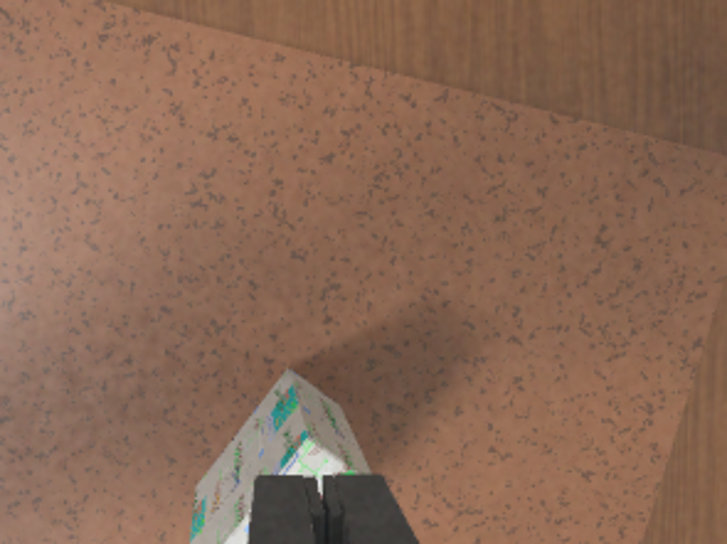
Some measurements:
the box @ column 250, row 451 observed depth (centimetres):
31.4
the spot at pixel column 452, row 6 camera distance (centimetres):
35.1
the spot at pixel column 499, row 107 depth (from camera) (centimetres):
35.7
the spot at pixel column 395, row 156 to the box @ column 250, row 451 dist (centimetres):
13.7
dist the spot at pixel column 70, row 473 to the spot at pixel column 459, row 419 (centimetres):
17.3
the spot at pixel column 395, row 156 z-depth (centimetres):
35.3
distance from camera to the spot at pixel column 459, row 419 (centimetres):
37.1
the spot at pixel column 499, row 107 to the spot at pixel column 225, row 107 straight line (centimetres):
11.4
